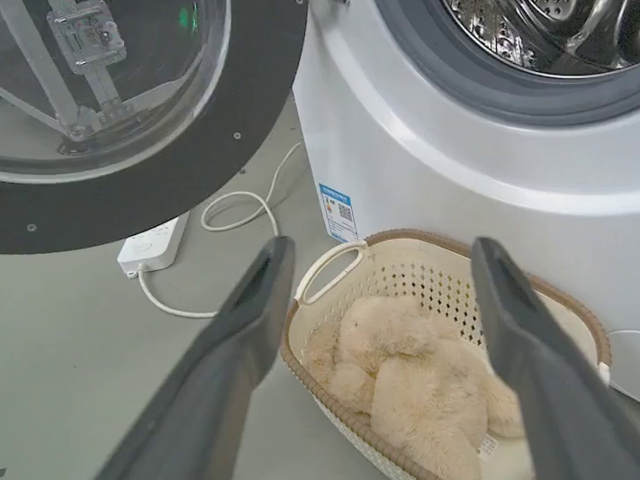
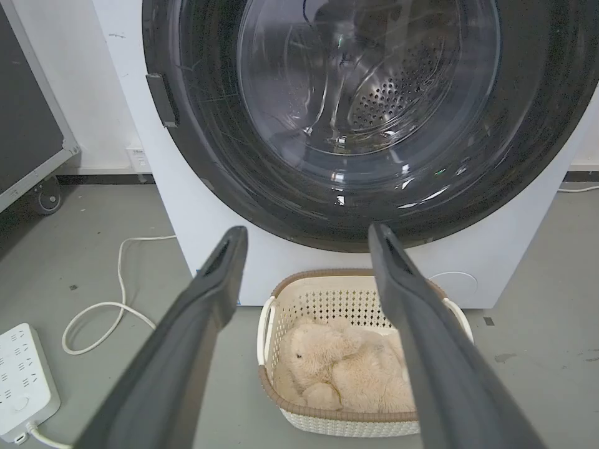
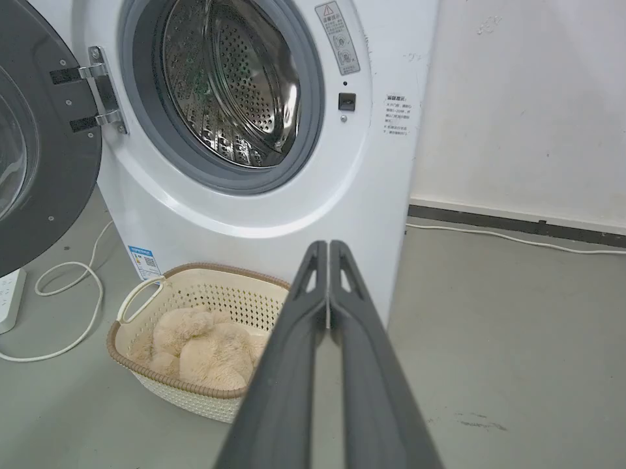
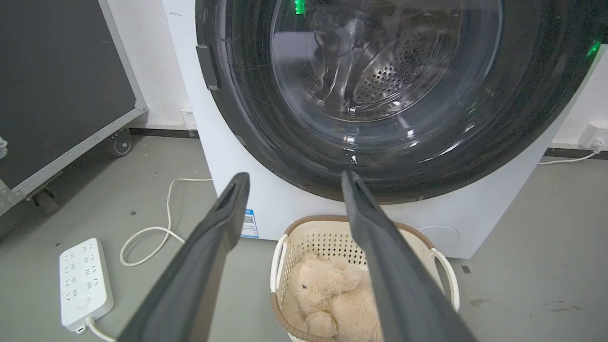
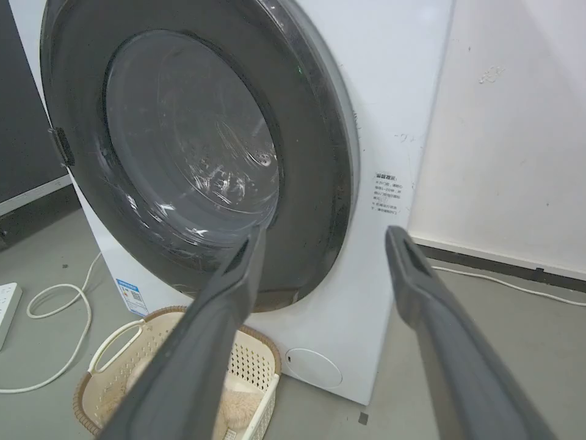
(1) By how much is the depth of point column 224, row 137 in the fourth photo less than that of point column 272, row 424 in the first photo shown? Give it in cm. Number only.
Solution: 12.8
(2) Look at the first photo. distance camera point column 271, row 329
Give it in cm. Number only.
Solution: 9.5
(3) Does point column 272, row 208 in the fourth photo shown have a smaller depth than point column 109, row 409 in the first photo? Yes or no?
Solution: Yes.
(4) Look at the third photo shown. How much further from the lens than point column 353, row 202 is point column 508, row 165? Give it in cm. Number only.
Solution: 40.0
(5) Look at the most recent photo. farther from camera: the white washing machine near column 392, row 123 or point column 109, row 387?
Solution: point column 109, row 387
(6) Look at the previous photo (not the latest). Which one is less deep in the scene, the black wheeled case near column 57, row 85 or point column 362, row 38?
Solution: point column 362, row 38
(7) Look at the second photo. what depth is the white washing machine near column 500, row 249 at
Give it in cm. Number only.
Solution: 49.6
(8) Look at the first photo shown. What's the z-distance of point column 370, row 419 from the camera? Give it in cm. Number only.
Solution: 46.9
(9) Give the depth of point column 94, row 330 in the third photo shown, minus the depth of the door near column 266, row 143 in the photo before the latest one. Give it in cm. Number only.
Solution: 33.7
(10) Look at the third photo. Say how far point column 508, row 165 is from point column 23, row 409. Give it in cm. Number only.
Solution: 122.8
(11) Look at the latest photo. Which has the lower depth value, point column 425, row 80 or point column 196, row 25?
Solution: point column 425, row 80
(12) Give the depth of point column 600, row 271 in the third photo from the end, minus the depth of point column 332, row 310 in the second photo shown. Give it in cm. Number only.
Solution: 23.0
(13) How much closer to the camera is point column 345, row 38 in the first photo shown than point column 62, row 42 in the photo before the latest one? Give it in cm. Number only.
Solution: 20.2
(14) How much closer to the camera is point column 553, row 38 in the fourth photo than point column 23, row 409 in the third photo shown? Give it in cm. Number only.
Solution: 33.3
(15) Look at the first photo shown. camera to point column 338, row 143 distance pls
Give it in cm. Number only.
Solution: 58.6
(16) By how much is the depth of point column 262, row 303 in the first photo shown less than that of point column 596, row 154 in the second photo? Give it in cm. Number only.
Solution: 81.7
